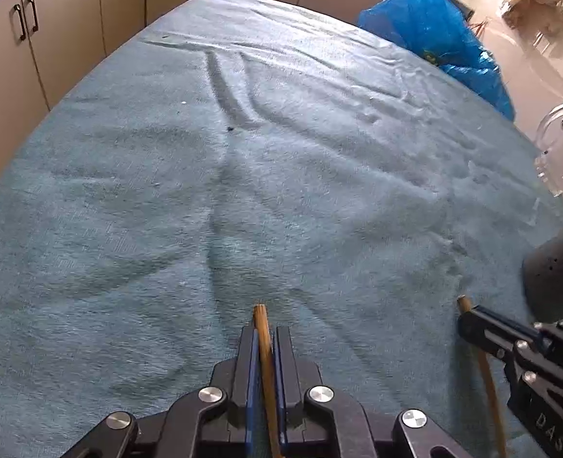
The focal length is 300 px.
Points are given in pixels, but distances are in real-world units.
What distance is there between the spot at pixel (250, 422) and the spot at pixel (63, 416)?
8.8 centimetres

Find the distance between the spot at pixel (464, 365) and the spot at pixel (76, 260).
22.8 centimetres

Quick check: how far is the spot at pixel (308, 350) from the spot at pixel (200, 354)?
5.0 centimetres

